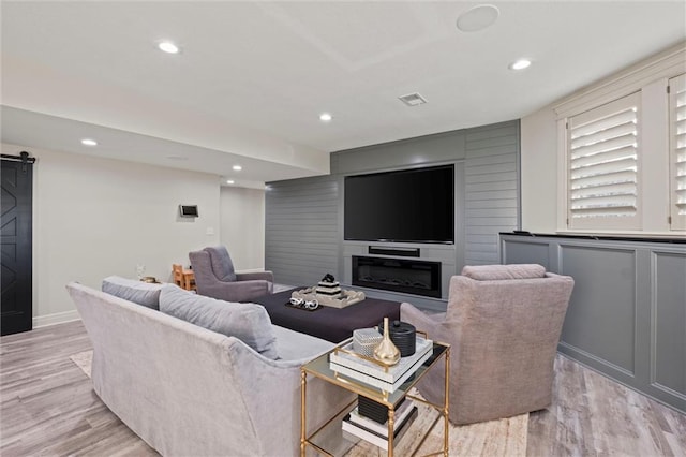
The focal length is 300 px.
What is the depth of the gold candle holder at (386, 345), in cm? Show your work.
Edges: (383, 318), (397, 361)
Real span ≈ 20.0 cm
Span in the image = √((397 − 383)² + (361 − 318)²) = 45 px
Distance = focal length × real span / span in the image = 300 × 20.0 / 45 = 133.3 cm
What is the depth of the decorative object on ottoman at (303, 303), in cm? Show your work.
Edges: (286, 303), (319, 306)
Real span ≈ 33.0 cm
Span in the image = √((319 − 286)² + (306 − 303)²) = 33 px
Distance = focal length × real span / span in the image = 300 × 33.0 / 33 = 300.0 cm
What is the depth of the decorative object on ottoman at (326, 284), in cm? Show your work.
Edges: (314, 289), (342, 289)
Real span ≈ 29.0 cm
Span in the image = 342 − 314 = 28 px
Distance = focal length × real span / span in the image = 300 × 29.0 / 28 = 310.7 cm
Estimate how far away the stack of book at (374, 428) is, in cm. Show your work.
Edges: (341, 427), (416, 417)
Real span ≈ 35.8 cm
Span in the image = √((416 − 341)² + (427 − 417)²) = 76 px
Distance = focal length × real span / span in the image = 300 × 35.8 / 76 = 141.3 cm
